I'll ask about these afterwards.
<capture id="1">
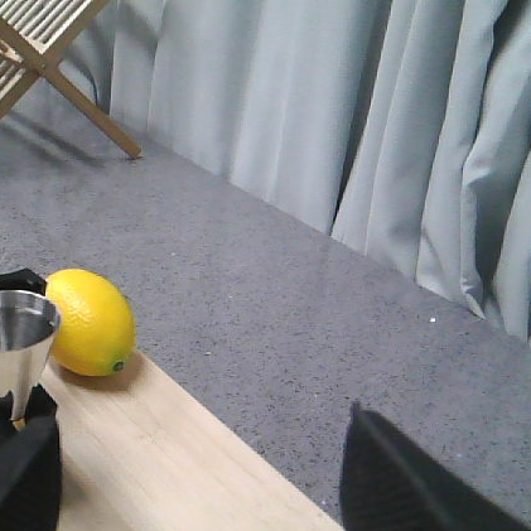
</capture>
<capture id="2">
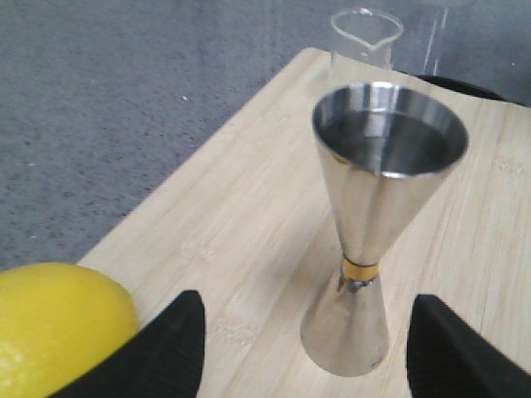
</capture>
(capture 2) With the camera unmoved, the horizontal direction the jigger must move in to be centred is left.
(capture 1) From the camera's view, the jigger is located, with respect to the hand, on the left.
